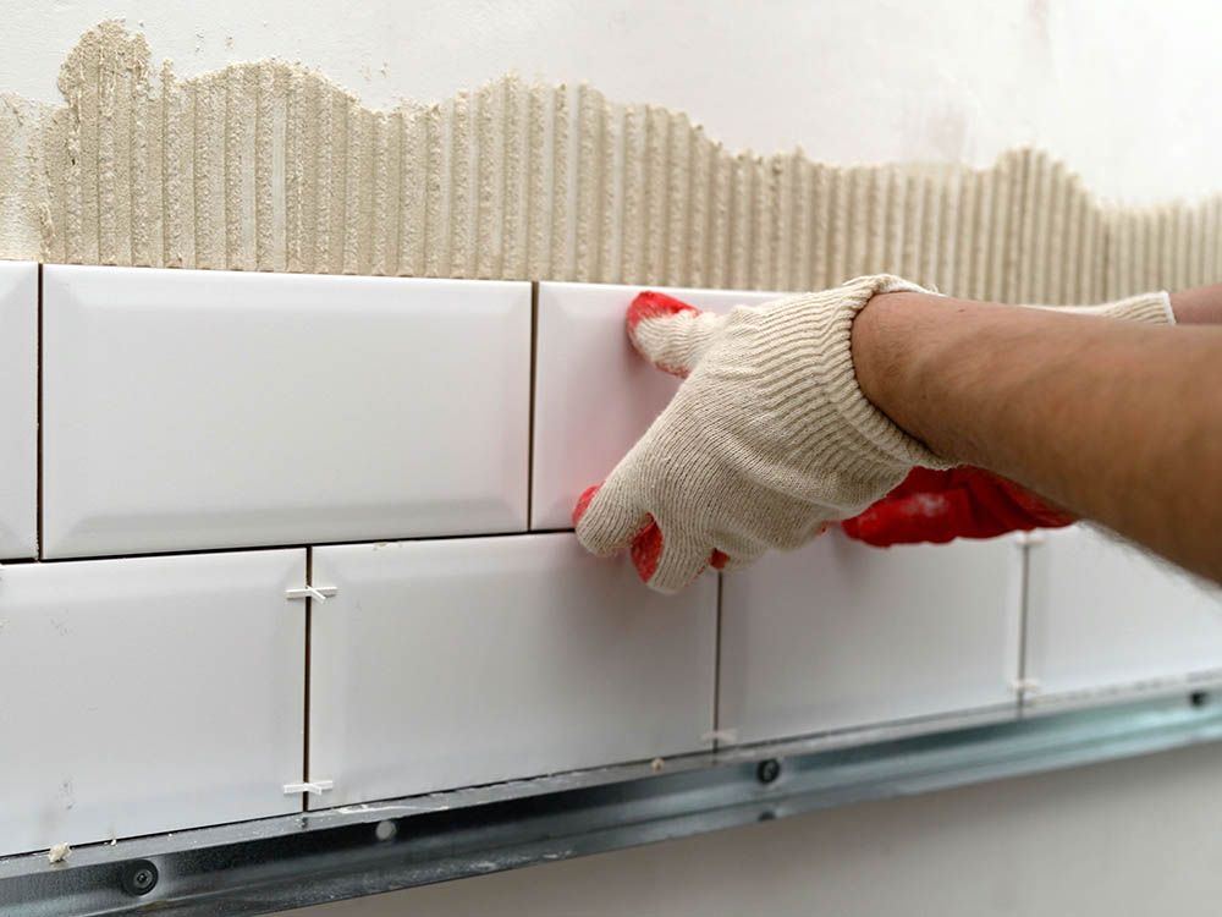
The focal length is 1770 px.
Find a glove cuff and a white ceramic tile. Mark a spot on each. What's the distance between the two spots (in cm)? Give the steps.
Glove cuff: pixel (836, 396), depth ≈ 61.2 cm
White ceramic tile: pixel (278, 408), depth ≈ 68.7 cm
Offset in the image plane ≈ 20.7 cm
Depth offset = 68.7 - 61.2 = 7.5 cm
Straight-line distance = √(offset in the image plane² + depth offset²) = √(20.7² + 7.5²) = 22.0 cm
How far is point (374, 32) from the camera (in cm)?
70.3
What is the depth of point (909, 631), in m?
0.842
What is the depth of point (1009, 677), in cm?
87.3
